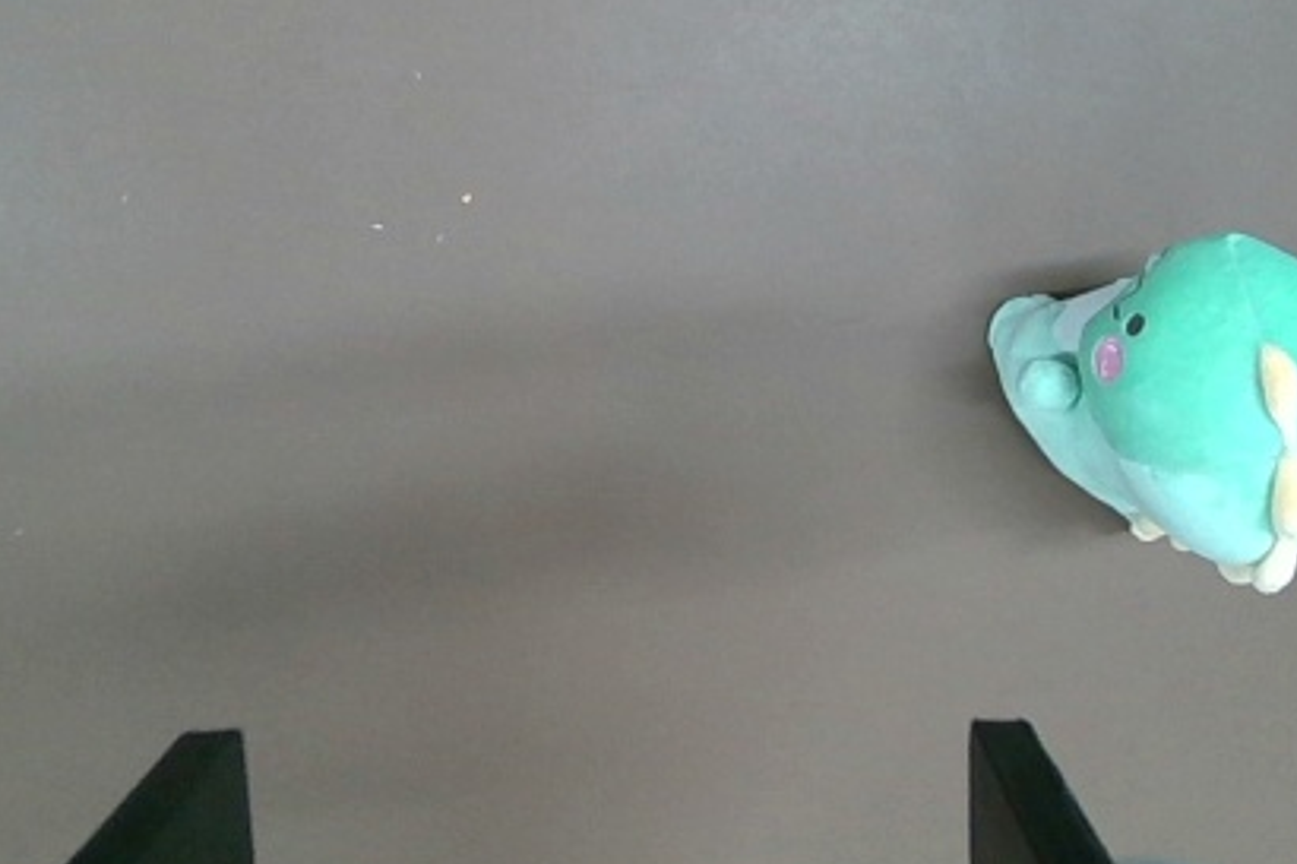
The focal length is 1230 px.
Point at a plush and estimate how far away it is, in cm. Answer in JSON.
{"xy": [1194, 390], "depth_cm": 42.0}
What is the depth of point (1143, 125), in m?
0.58
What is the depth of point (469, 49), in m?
0.58
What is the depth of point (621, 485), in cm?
60.6
